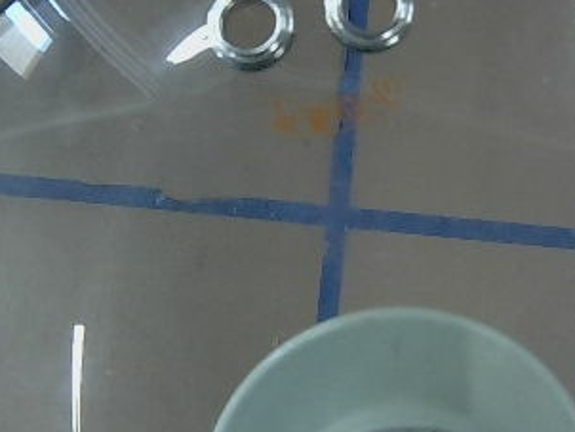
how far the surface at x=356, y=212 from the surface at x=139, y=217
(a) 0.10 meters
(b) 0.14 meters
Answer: (a) 0.10 meters
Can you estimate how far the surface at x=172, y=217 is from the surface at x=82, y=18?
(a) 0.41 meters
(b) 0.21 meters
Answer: (b) 0.21 meters
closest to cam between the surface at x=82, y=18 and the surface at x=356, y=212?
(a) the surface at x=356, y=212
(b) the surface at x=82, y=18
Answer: (b) the surface at x=82, y=18
